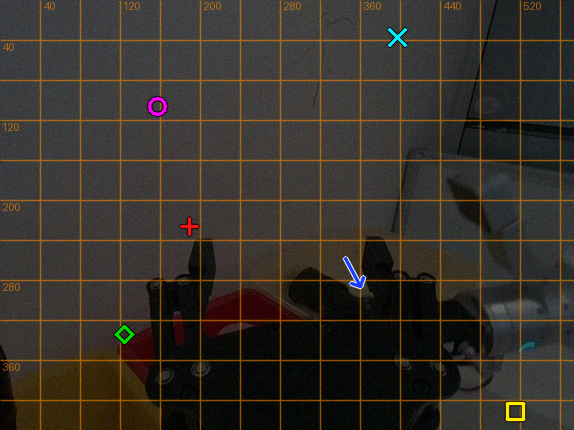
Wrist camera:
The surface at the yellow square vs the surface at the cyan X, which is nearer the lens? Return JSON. {"result": "surface at the yellow square"}
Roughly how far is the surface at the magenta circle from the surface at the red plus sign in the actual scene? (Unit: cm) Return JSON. {"result_cm": 15.4}
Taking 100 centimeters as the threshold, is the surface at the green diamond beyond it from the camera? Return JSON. {"result": false}
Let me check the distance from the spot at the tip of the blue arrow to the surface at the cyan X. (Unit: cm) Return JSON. {"result_cm": 50.6}
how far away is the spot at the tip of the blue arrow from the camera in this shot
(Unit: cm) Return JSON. {"result_cm": 63.9}
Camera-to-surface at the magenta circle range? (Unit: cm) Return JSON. {"result_cm": 38.3}
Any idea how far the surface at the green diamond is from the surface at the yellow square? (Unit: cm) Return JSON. {"result_cm": 47.5}
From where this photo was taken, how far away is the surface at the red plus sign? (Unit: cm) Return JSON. {"result_cm": 46.2}
